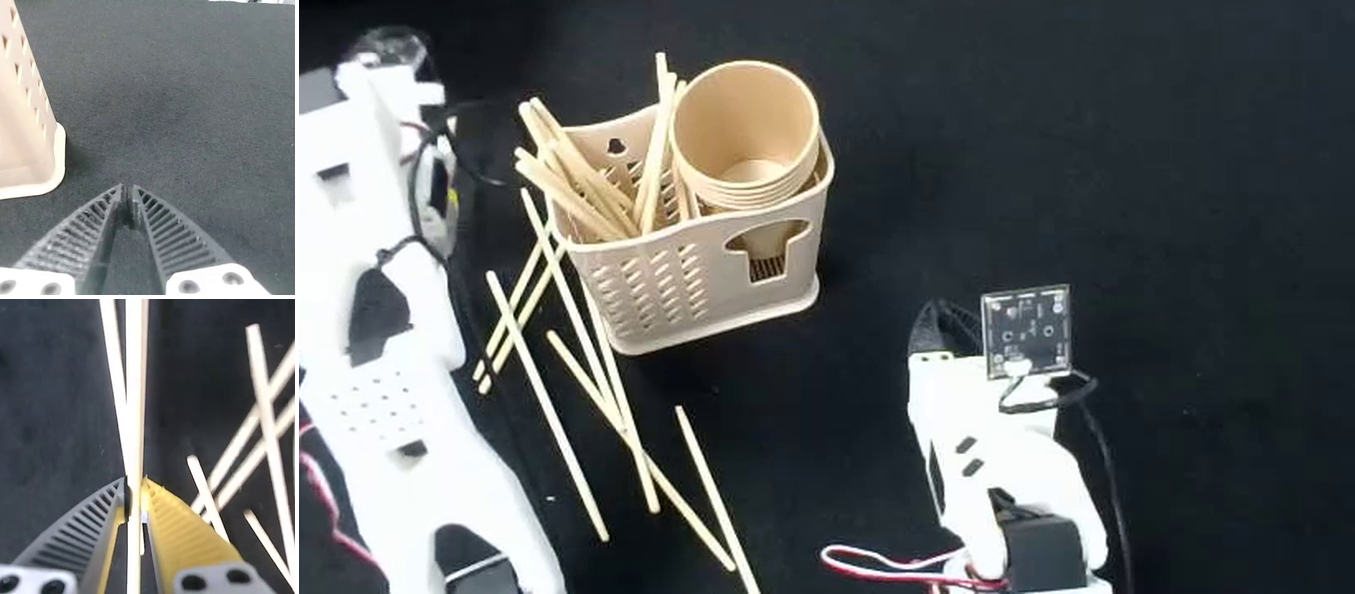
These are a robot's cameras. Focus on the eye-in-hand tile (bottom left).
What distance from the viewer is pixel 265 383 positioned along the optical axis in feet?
0.447

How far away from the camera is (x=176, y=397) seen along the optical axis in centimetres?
14.0

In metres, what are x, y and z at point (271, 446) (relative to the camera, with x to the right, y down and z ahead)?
(0.068, 0.000, 0.154)

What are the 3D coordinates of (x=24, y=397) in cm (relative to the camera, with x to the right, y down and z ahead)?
(-6.2, -2.5, 14.0)

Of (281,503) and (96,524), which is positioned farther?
(281,503)

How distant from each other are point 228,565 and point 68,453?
0.347 ft

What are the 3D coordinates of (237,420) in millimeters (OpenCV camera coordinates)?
(47, -14, 146)

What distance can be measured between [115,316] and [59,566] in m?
0.100

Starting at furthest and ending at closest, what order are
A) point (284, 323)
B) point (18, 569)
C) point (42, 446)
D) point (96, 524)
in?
point (42, 446) > point (284, 323) > point (96, 524) > point (18, 569)

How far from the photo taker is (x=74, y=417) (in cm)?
14.5

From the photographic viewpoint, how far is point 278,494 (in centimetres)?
17.0

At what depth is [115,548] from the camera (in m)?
0.191

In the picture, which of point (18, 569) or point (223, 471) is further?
point (223, 471)

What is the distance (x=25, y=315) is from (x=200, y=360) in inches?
3.15

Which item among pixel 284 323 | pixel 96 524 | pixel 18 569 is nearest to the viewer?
pixel 18 569

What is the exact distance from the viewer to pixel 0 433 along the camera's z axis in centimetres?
15.0

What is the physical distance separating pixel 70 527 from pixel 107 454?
0.064m

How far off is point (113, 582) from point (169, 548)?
0.141 metres

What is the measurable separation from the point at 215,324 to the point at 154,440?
0.209 ft

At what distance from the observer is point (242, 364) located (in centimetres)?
13.2

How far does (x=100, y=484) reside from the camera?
16.6 cm

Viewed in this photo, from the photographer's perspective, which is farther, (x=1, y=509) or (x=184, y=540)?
(x=1, y=509)

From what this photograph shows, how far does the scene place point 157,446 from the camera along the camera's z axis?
0.504 feet
